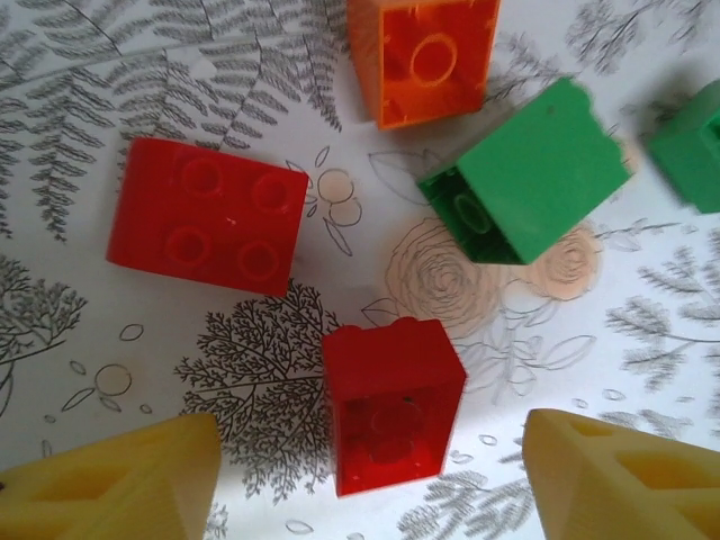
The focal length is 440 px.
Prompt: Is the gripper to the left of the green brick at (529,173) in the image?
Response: yes

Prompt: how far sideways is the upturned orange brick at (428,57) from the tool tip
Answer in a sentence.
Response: To line the gripper up with the upturned orange brick at (428,57), it needs to move 0.6 inches right.

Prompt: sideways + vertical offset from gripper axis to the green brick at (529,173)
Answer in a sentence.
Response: Aligning the claw with the green brick at (529,173) in the gripper's frame takes 1.5 inches right and 1.8 inches up.

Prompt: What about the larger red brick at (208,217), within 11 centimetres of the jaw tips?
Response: yes

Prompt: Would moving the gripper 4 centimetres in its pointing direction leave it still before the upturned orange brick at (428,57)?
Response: yes

